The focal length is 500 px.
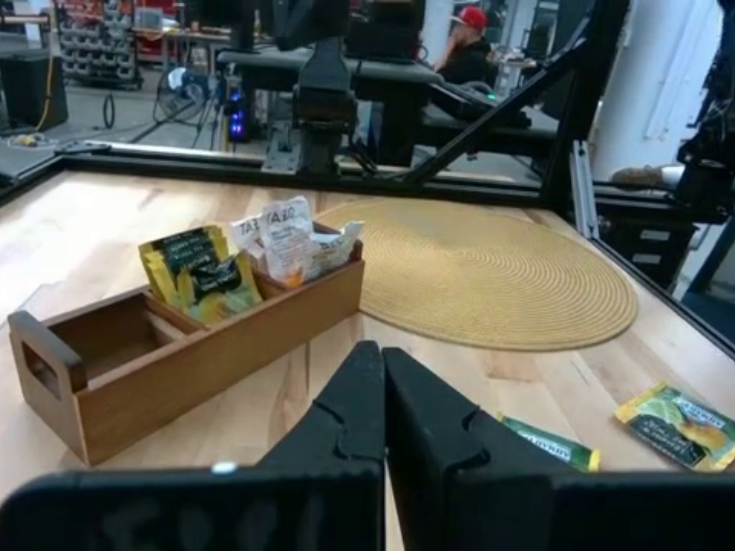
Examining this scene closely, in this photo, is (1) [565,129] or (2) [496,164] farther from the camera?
(2) [496,164]

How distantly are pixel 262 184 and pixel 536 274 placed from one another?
412mm

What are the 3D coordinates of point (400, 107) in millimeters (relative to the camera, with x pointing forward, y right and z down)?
(969, 62, -325)

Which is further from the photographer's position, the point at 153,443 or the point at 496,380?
the point at 496,380

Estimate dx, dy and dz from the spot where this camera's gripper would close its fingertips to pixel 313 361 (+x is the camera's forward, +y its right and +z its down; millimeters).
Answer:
(277, -47, 48)

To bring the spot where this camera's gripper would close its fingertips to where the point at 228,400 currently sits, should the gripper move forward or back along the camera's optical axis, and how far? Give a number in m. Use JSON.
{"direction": "forward", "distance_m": 0.229}

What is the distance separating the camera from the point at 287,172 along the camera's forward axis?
0.75 m

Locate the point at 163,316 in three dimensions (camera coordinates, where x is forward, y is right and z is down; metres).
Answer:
(0.347, -0.147, 0.029)

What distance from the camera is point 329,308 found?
1.357ft

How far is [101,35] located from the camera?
11.441 feet

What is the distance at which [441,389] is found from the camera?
8.3cm

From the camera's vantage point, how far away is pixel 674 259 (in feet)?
2.92

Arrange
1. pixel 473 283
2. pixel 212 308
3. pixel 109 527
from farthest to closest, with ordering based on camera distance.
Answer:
pixel 473 283, pixel 212 308, pixel 109 527

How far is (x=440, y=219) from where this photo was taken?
27.02 inches

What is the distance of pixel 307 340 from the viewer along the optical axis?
1.331ft

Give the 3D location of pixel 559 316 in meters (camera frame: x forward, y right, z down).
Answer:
(0.505, 0.191, 0.041)

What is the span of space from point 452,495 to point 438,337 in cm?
38.8

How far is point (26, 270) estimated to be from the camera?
0.46 m

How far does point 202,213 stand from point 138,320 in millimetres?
296

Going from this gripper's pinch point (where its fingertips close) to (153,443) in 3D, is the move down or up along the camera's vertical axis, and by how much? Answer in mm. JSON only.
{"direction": "down", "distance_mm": 84}

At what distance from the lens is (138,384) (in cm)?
28.1

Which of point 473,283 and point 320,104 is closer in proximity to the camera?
point 473,283

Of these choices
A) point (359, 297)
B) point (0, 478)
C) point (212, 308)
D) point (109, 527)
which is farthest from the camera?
point (359, 297)

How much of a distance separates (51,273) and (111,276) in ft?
0.18

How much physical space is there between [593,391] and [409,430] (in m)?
0.38

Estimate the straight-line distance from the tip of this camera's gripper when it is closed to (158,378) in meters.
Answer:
0.23

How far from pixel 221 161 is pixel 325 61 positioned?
22.6 centimetres
